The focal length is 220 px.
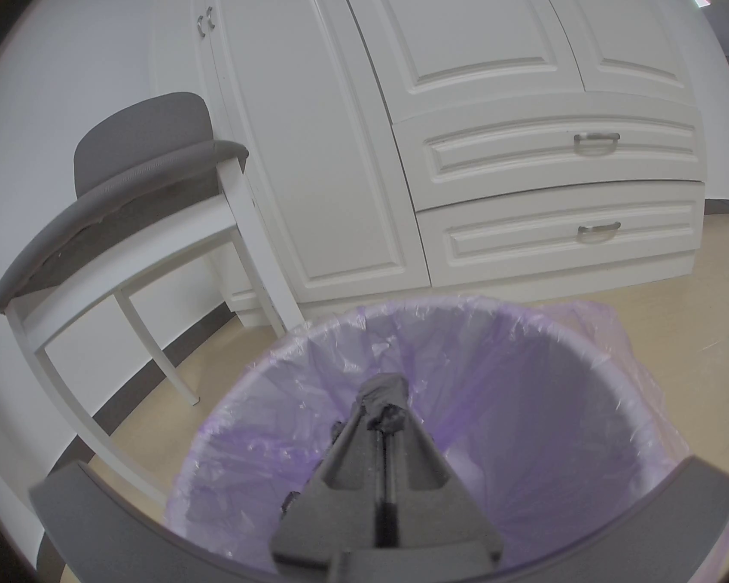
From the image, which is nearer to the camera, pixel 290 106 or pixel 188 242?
pixel 188 242

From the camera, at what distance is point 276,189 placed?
519mm

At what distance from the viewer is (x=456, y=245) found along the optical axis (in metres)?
0.452

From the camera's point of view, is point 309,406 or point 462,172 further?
point 462,172

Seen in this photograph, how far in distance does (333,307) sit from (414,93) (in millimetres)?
568

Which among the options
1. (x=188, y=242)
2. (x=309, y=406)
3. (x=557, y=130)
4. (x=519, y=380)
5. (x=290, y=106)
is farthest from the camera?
(x=290, y=106)

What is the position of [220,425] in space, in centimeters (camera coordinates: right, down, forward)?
(-9.5, 8.6, 11.7)

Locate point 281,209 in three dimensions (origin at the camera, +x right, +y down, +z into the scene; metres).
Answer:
(-0.219, -0.211, 0.545)

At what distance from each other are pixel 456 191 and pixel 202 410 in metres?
0.805

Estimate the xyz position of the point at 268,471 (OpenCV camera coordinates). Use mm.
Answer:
(-68, 124, 122)

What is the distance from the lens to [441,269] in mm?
490

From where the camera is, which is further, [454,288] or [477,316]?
[454,288]

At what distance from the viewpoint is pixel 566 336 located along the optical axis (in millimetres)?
88

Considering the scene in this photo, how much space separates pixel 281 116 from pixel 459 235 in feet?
1.621

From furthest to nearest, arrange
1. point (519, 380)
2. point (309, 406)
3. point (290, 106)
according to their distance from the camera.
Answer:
point (290, 106)
point (309, 406)
point (519, 380)

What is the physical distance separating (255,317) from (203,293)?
36.1cm

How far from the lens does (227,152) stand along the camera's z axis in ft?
0.612

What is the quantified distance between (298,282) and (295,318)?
391mm

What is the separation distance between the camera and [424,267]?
1.643 feet

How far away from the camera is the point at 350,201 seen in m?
0.479

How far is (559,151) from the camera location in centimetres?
28.2

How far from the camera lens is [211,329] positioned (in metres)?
0.941

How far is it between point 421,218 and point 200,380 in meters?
0.820
